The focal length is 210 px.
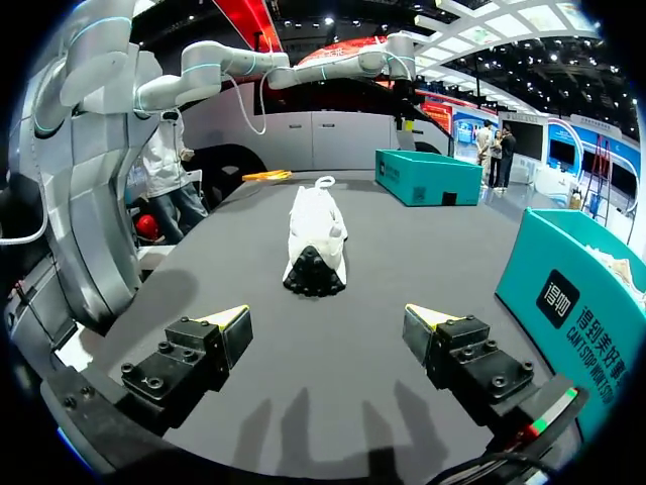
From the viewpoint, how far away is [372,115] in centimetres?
245.0

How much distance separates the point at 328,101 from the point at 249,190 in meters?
2.18

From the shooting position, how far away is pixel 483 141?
12.382 feet

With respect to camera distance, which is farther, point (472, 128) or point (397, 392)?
point (472, 128)

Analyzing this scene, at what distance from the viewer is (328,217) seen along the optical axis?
272mm

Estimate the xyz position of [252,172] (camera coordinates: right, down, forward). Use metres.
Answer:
(-0.964, -0.818, 2.666)

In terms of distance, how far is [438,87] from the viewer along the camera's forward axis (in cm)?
489.1

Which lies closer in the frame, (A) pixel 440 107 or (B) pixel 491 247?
(B) pixel 491 247

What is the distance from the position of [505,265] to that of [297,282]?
396 mm

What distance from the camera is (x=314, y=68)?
25.63 inches

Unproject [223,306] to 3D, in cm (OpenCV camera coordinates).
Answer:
(-14.3, 10.3, 26.5)

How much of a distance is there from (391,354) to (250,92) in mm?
2991

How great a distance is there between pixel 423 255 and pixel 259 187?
0.74 m

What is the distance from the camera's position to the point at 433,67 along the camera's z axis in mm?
4566

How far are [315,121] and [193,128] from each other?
1.74 m

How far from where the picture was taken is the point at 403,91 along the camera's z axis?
57.9cm

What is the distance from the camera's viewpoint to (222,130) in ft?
7.89

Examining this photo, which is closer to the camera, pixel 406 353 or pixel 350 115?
pixel 406 353

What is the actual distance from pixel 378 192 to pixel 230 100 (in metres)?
2.63

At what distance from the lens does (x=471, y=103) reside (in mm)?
4924

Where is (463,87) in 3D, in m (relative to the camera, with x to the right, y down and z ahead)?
(4.591, -4.832, 4.713)

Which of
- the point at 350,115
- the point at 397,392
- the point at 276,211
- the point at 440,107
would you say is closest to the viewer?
the point at 397,392

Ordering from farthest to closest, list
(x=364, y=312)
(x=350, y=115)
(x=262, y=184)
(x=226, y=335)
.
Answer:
(x=350, y=115), (x=262, y=184), (x=364, y=312), (x=226, y=335)
